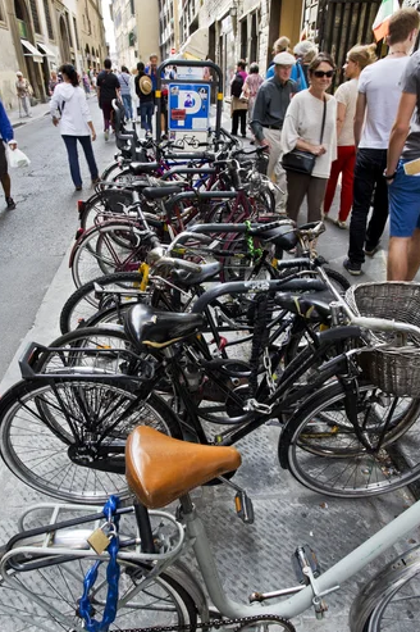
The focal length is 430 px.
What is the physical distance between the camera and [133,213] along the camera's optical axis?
12.5ft

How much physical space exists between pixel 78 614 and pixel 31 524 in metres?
0.94

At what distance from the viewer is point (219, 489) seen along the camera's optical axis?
2.35m

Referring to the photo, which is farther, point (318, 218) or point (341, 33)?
point (341, 33)

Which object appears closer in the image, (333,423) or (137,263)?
(333,423)

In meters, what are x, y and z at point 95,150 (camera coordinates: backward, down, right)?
(-11.53, -4.41, -3.07)

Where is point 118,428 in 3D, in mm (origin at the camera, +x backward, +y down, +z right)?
(-2228, 582, -475)

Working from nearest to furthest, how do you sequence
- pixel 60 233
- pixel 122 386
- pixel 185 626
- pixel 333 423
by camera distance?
pixel 185 626, pixel 122 386, pixel 333 423, pixel 60 233

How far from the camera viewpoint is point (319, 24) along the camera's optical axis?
314 inches

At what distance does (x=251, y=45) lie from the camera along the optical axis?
14.5m

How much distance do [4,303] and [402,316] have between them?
368cm

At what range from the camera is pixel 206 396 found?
7.58 feet

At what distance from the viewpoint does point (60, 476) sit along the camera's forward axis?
95.5 inches

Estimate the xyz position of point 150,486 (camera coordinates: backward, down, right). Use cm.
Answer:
(-111, 44, -15)

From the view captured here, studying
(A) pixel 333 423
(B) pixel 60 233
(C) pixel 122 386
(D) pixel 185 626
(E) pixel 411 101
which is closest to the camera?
(D) pixel 185 626

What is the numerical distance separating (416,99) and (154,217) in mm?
2149

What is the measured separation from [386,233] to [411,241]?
1.84m

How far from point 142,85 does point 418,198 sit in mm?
11564

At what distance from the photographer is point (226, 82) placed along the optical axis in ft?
69.0

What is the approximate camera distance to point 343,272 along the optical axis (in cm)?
457

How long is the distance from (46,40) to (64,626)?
128 ft

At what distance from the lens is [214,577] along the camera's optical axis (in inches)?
55.5

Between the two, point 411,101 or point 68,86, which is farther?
point 68,86
